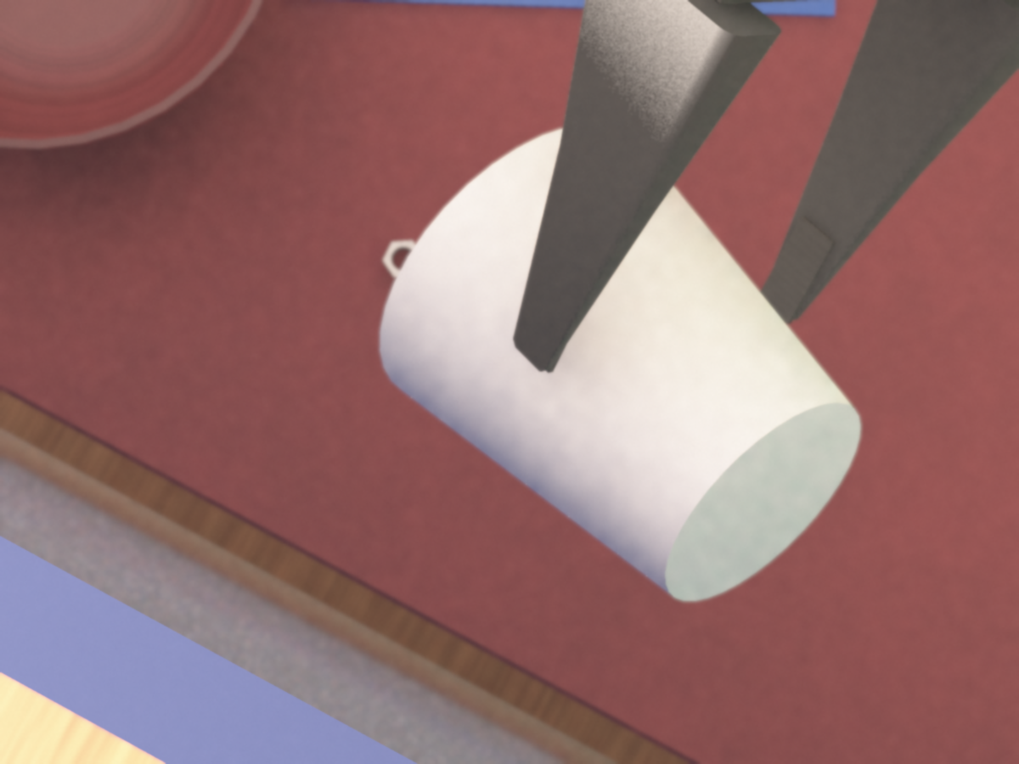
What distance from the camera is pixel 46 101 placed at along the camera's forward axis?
2.667ft

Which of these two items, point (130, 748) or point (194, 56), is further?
point (130, 748)

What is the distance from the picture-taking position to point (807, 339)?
81.7 centimetres

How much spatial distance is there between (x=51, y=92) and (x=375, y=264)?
0.438ft

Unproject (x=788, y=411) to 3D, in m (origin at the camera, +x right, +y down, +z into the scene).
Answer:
(0.065, 0.007, 0.523)

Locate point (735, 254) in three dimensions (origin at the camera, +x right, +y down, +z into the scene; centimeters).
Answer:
(8.3, -4.7, 82.1)

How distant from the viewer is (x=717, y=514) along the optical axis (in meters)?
0.531

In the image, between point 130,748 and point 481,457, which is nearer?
point 481,457

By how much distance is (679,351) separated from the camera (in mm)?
529

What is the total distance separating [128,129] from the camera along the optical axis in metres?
0.769

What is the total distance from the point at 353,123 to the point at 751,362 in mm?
332

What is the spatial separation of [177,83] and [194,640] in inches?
17.56

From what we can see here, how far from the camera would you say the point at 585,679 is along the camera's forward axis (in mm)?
801

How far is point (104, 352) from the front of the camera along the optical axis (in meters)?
0.816

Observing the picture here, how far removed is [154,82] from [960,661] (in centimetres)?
35.7

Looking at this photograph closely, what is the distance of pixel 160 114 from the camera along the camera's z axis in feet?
2.535

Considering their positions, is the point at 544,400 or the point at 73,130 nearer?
the point at 544,400
